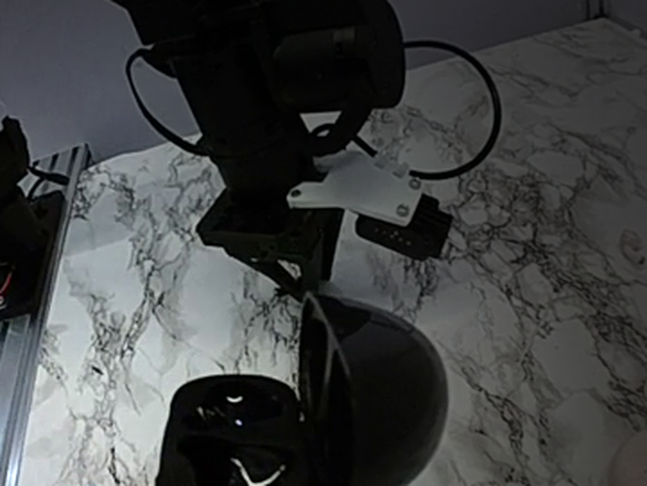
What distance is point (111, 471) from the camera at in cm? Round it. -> 36
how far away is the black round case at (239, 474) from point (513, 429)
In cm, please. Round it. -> 29
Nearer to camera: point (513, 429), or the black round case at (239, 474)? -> black round case at (239, 474)
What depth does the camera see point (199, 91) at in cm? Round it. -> 32
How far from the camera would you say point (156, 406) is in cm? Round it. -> 39
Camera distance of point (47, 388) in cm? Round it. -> 42
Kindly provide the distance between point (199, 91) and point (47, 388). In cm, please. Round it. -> 26
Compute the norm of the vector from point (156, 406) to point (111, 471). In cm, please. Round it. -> 6
